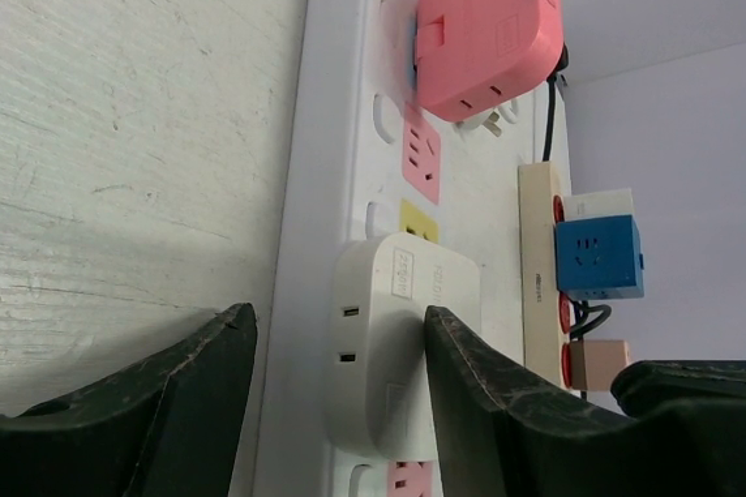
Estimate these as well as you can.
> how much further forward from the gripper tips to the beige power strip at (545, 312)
~6.2 in.
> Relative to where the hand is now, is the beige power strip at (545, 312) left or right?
Right.
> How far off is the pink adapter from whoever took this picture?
~7.1 in.
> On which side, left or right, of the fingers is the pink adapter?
Right.
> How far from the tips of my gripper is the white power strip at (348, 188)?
~1.7 in.
